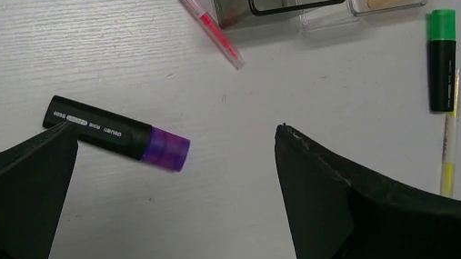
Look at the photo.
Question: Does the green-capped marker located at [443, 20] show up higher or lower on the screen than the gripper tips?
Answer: In the 2D image, the green-capped marker located at [443, 20] appears higher than the gripper tips.

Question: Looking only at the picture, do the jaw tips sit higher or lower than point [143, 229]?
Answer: In the picture, the jaw tips appear higher than point [143, 229].

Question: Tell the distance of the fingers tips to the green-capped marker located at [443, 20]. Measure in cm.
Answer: The fingertips are 35.2 centimetres from the green-capped marker located at [443, 20].

